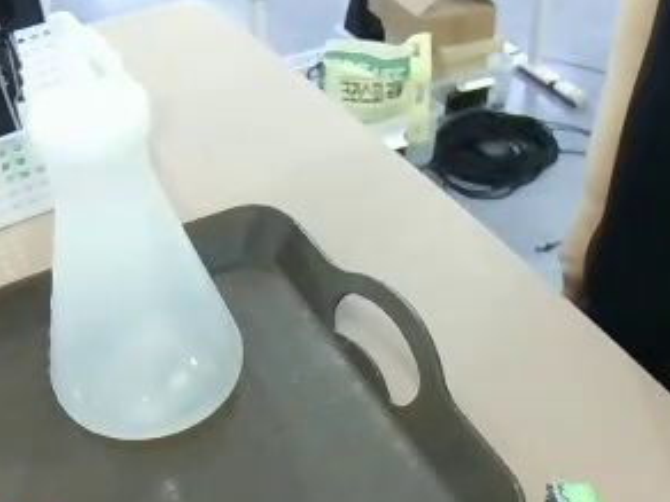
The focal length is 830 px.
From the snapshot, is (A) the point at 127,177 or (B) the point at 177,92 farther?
(B) the point at 177,92

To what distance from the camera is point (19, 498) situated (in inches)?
15.15

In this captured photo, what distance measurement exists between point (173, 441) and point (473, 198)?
1781 millimetres

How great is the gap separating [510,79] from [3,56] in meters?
2.262

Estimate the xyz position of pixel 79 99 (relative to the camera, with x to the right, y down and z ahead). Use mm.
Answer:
(-110, -67, 349)

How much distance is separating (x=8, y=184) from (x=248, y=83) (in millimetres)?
261

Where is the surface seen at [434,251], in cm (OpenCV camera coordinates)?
(6.5, 0.0, 54.1)

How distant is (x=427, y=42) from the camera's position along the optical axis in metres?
2.022

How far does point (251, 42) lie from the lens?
2.681 ft

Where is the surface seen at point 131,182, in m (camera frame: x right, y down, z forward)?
(-0.088, -0.031, 0.354)

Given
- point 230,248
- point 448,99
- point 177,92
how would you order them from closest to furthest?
point 230,248 < point 177,92 < point 448,99

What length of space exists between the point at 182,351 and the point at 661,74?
12.70 inches

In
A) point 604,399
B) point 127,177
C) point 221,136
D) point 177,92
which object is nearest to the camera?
point 127,177

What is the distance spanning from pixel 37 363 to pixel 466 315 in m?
0.254

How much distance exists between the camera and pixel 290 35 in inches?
117.64

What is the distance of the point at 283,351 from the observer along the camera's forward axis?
0.465 metres

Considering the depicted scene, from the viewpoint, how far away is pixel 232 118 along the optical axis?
2.259 feet

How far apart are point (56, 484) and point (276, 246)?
20.4 centimetres

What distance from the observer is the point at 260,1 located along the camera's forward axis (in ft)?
6.840

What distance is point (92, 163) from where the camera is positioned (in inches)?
13.29

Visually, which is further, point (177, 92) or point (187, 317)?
point (177, 92)

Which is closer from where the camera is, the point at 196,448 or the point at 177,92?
the point at 196,448

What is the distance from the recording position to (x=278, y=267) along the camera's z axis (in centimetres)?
51.9
